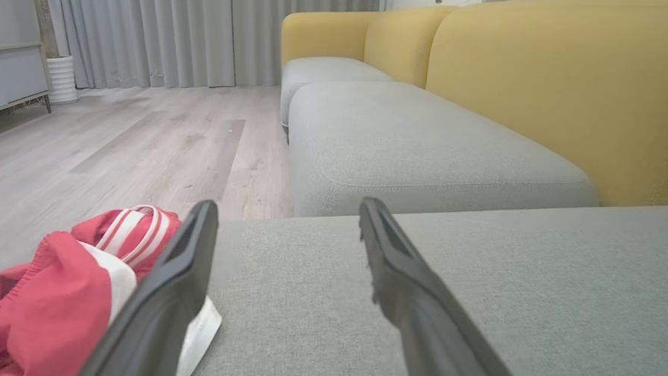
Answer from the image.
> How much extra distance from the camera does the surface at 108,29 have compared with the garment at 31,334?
The gap is 10.0 ft.
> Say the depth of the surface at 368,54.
Depth: 8.8 ft.
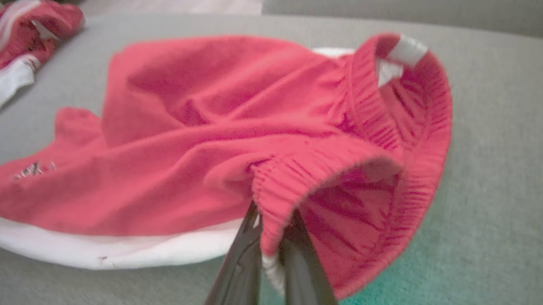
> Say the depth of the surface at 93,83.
Depth: 0.9 ft.
